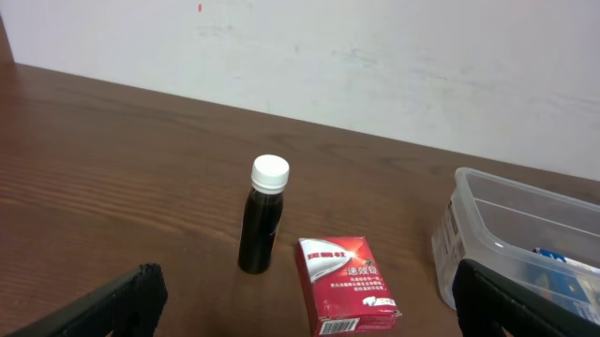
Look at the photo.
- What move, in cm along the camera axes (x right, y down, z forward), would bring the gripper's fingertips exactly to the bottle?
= (-3.0, 0.1, 15.5)
